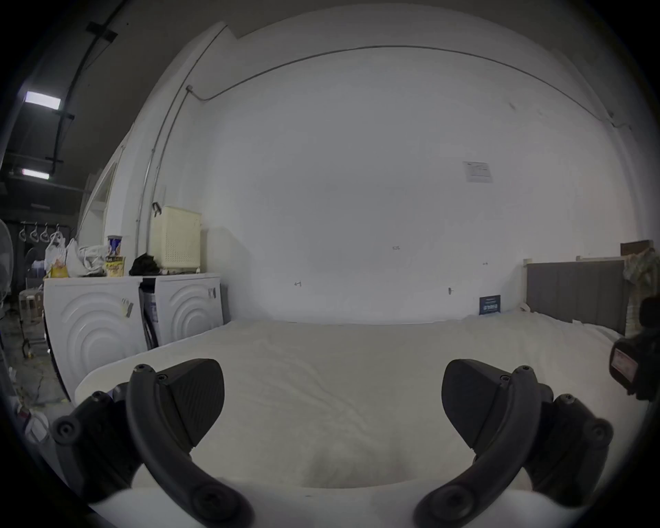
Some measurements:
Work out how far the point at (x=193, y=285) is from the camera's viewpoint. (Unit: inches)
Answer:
41.3 in.
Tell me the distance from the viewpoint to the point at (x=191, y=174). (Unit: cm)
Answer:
163.3 cm.
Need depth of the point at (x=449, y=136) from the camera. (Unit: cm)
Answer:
104.8 cm.
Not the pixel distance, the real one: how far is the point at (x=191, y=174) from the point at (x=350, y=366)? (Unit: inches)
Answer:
90.7 in.
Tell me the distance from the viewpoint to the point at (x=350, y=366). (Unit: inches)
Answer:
23.7 in.
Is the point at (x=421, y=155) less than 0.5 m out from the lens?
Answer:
No.
